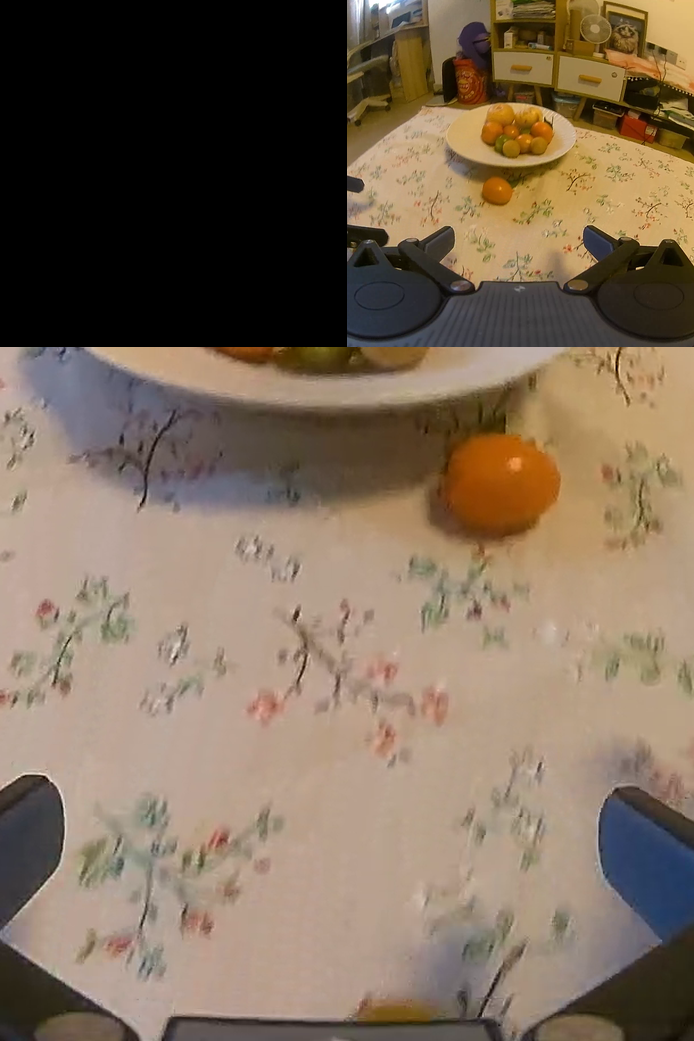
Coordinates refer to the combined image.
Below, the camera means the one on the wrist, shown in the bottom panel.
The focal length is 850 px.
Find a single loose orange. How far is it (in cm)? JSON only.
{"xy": [503, 483], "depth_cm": 26.9}
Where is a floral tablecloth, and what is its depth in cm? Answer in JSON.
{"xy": [176, 636], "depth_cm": 24.4}
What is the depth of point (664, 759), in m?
0.222
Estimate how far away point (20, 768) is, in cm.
20.9
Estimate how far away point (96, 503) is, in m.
0.280
